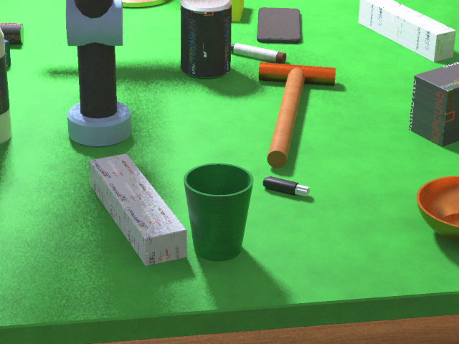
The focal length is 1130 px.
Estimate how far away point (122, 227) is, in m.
1.263
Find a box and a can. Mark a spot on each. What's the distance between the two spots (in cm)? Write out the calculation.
Box: at (408, 29), depth ≈ 175.6 cm
Can: at (206, 38), depth ≈ 161.7 cm
Gap in the image plane ≈ 31.3 cm
Depth gap = 175.6 - 161.7 = 13.9 cm
Straight-line distance = √(gap in the image plane² + depth gap²) = √(31.3² + 13.9²) = 34.2 cm
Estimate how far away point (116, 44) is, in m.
1.406
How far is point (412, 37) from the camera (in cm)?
175.3
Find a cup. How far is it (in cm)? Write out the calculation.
Position in the image: (218, 211)
Opposite edges: (205, 259), (221, 163)
Size in the image = √((221 - 205)² + (259 - 163)²) = 97 px
Physical size ≈ 10.5 cm
Distance from the camera = focal length × physical size / size in the image = 1130 × 10.5 / 97 = 122.3 cm
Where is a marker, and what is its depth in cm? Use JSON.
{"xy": [258, 53], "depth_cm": 171.4}
